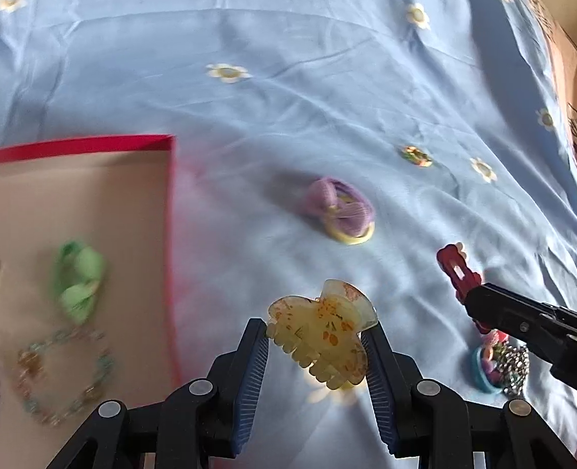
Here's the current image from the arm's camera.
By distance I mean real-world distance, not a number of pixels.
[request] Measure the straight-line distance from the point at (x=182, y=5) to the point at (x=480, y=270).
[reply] About 44.6 centimeters.
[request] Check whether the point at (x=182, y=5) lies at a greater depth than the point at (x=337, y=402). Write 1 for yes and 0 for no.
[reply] 1
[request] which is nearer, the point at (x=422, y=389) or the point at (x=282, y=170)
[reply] The point at (x=422, y=389).
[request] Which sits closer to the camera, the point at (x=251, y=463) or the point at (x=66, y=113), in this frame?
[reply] The point at (x=251, y=463).
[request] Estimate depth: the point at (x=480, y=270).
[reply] About 24.2 centimeters.
